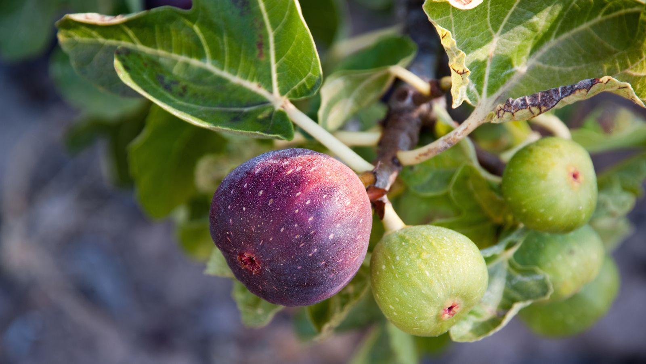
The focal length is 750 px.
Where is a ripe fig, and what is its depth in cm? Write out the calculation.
Position in the image: (292, 225)
Opposite edges: (213, 195), (365, 251)
Size in the image = √((365 - 213)² + (251 - 195)²) = 162 px
Actual size ≈ 4.6 cm
Distance from the camera = focal length · actual size / size in the image = 750 · 4.6 / 162 = 21.3 cm
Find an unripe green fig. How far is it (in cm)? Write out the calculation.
Position in the image: (427, 278)
Opposite edges: (371, 280), (487, 277)
Size in the image = √((487 - 371)² + (280 - 277)²) = 116 px
Actual size ≈ 3.5 cm
Distance from the camera = focal length · actual size / size in the image = 750 · 3.5 / 116 = 22.6 cm
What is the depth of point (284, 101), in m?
0.250
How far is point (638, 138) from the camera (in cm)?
31.3
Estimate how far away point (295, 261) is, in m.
0.208
